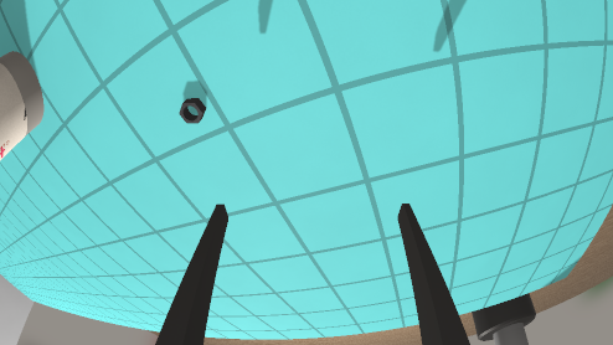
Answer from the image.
Prompt: how far forward must the claw go to be level with the nut at (189,114)
Reply in plain English.
Response: Along the tool axis, the nut at (189,114) sits beyond the tool tip by 0.037 m.

Prompt: Tell me the along-axis distance from the gripper's tips to the spot at (71,108). Reply in plain English.
Response: Measured along the approach axis, the fingertips are short of the spot at (71,108) by 0.042 m.

Prompt: The spot at (295,124): how far in front of the fingers, along the direction the hand points? Reply in plain English.
Response: To be level with the spot at (295,124), the gripper must still advance 0.036 m.

Prompt: Is the spot at (259,30) less than 0.03 m from the gripper's fingertips? Reply YES or NO.
Response: NO

Prompt: Is the nut at (189,114) leftwards compared to the claw? Reply YES or NO.
Response: YES

Prompt: Which way, and how far, should the hand shift sideways to be centered on the spot at (71,108)? Reply in plain English.
Response: The left/right gap between the gripper fingers and the spot at (71,108) measures 0.130 m left.

